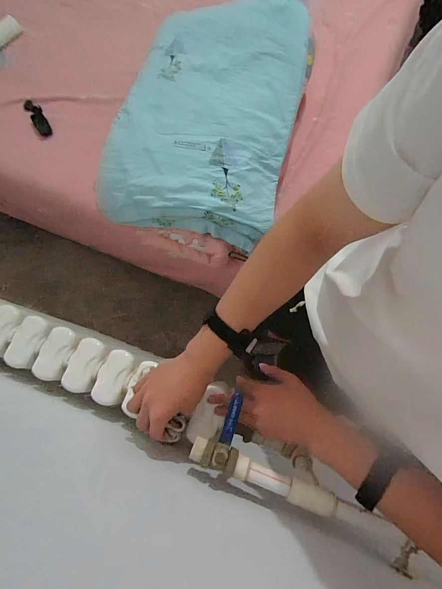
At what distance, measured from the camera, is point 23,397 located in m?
0.49

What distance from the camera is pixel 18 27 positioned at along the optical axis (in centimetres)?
138.7

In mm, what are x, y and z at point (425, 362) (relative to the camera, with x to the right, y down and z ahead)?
(181, 60, 260)

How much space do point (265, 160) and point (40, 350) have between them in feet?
2.54

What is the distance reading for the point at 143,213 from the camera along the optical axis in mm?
904

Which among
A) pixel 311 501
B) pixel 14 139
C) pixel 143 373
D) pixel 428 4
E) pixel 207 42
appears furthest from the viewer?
pixel 428 4

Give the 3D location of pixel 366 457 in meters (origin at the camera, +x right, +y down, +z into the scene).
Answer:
(0.177, 0.198, 0.358)

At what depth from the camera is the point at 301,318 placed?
22.01 inches

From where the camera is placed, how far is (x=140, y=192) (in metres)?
0.86

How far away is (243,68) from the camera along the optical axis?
89.5 centimetres

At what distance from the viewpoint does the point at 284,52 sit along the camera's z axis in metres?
0.91

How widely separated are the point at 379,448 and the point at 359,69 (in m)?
1.41

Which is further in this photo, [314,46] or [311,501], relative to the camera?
[314,46]

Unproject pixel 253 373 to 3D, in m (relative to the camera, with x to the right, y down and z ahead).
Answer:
(0.054, 0.132, 0.490)

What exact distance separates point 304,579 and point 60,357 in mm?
477

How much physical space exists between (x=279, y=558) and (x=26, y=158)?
148.0 cm

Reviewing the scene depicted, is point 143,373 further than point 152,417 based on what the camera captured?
Yes

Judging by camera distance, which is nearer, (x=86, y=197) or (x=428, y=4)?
(x=86, y=197)

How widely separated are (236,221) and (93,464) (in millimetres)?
657

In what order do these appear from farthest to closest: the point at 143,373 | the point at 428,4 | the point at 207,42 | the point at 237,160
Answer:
the point at 428,4
the point at 207,42
the point at 237,160
the point at 143,373

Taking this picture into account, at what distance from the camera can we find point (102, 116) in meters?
1.25

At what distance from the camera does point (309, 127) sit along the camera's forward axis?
116.4 cm

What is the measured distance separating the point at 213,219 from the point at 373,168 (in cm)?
59.9
